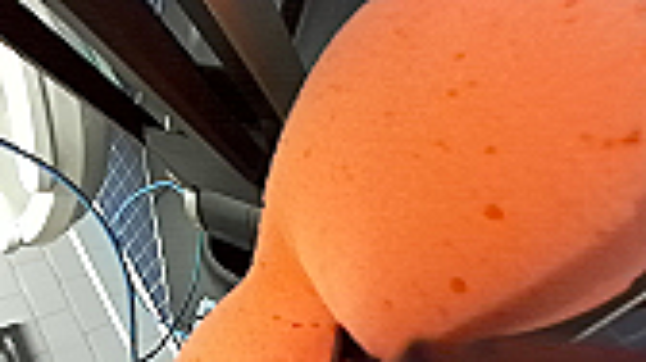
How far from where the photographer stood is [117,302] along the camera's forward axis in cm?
102.1

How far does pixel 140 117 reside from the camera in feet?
0.748

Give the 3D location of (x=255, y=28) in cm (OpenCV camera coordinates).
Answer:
(-2.8, -7.5, 16.2)

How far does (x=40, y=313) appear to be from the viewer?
891mm

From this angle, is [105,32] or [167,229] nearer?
[105,32]

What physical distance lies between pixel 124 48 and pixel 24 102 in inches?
16.25

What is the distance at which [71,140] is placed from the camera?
43.7 centimetres

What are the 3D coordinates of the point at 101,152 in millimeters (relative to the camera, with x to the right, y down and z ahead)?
(-306, -46, 483)

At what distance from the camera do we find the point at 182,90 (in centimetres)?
14.2

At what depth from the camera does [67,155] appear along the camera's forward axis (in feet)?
1.446

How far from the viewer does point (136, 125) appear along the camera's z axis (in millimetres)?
223

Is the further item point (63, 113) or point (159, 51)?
point (63, 113)

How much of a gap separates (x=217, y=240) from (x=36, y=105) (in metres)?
0.279

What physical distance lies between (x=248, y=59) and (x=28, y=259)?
1139 millimetres

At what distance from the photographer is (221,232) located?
0.330 meters

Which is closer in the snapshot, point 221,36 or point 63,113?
point 221,36

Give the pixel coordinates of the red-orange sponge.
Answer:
(463, 163)

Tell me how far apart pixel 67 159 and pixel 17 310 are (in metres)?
0.714
